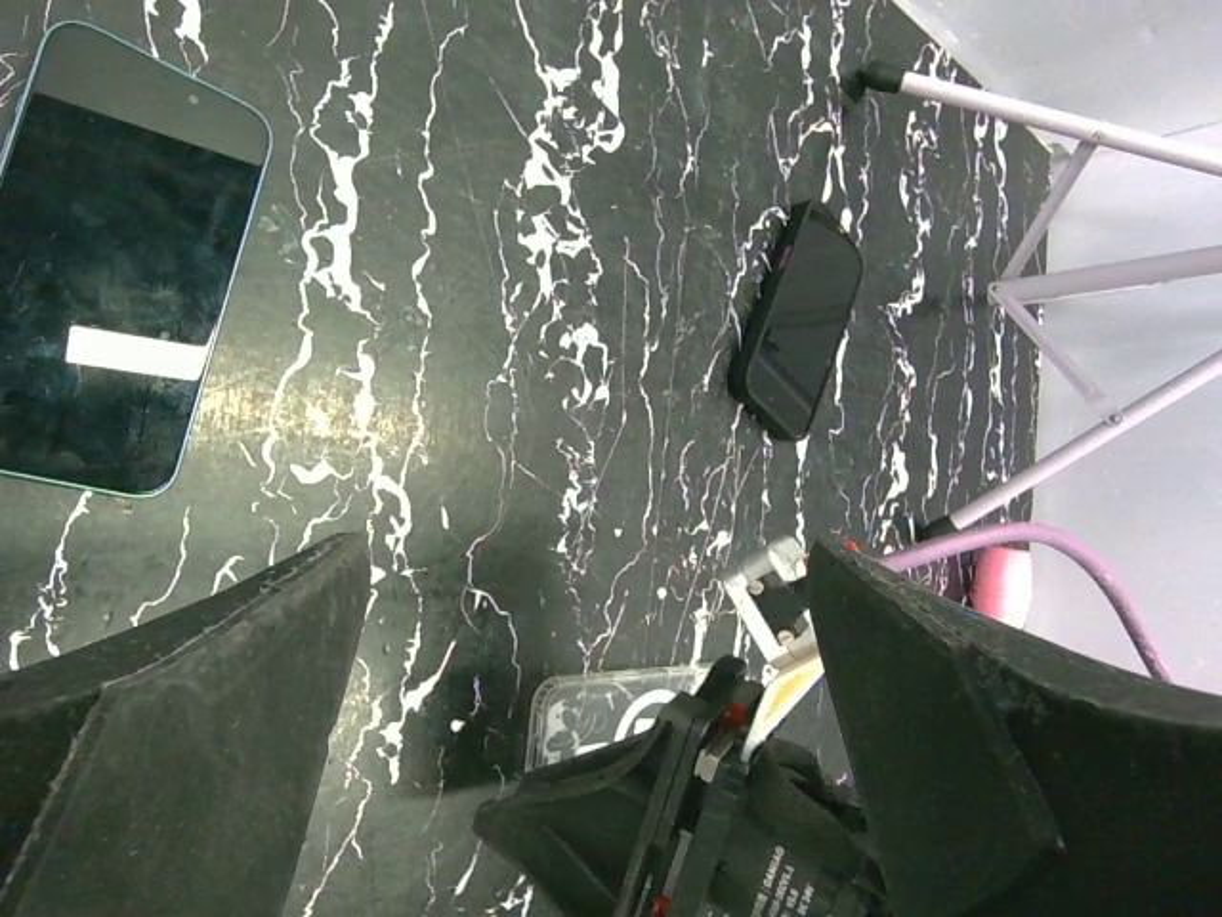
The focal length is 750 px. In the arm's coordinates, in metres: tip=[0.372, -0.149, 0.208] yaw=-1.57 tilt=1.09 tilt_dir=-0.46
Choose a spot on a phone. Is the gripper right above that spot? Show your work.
Phone: pixel (134, 161)
Going straight down, the gripper lands at: (282, 523)
Offset right in the image ≈ -0.055 m
Offset up in the image ≈ 0.126 m
Image right, in the arm's axes = (cos(yaw), sin(yaw)) = (cos(-1.57), sin(-1.57)) = (0.001, -1.000)
Image up, in the arm's axes = (-sin(yaw), cos(yaw)) = (1.000, 0.001)
Move = offset right * image right + offset up * image up = -0.055 * (0.001, -1.000) + 0.126 * (1.000, 0.001) = (0.126, 0.055) m
Goal = tip + move = (0.372, -0.149) + (0.126, 0.055) = (0.498, -0.094) m
Length of the move = sqrt(0.126^2 + 0.055^2) = 0.137 m
Lined up (within 0.02 m)? 0.137 >= 0.02, so no
